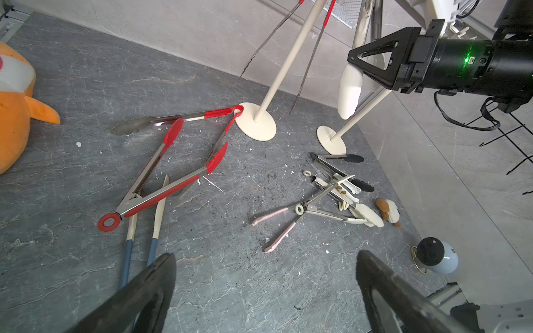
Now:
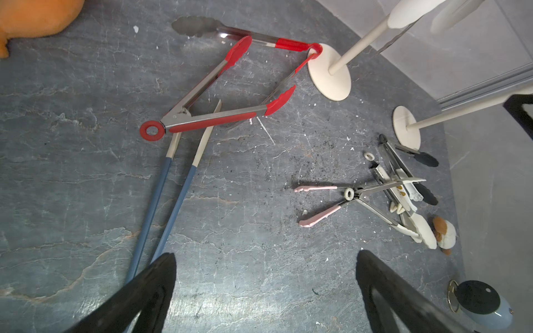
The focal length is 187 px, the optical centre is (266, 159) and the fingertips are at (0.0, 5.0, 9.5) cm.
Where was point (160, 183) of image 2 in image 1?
[125, 266]
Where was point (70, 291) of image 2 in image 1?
out of view
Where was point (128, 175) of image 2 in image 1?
[93, 271]
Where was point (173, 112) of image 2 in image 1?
[125, 200]
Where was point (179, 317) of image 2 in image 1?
out of view
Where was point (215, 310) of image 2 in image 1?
out of view
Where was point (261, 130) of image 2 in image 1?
[210, 185]
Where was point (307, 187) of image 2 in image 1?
[260, 218]
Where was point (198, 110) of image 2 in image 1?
[149, 189]
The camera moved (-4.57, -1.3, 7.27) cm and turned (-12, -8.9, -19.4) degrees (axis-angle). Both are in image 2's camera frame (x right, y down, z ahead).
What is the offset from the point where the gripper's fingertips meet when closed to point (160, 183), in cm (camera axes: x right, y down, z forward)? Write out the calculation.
Same point in image 1: (125, 266)
Lens distortion: small, but non-square pixels can throw off triangulation
Depth by eye ≈ 23.9 cm
Right of the camera ≈ -13.5 cm
Down from the camera ≈ 2.9 cm
Offset = (right, down, depth) - fingertips = (-13.5, 2.9, 23.9) - (0.0, 5.0, 9.5) = (-13.5, -2.1, 14.4) cm
If I closed now, would that point be between the fingertips? no
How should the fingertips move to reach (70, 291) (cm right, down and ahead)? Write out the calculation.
Same point in image 1: out of view, so can't triangulate
Depth by eye ≈ 19.1 cm
Right of the camera ≈ -20.1 cm
Down from the camera ≈ 12.8 cm
Offset = (right, down, depth) - fingertips = (-20.1, 12.8, 19.1) - (0.0, 5.0, 9.5) = (-20.1, 7.8, 9.6) cm
If I closed now, would that point be between the fingertips? no
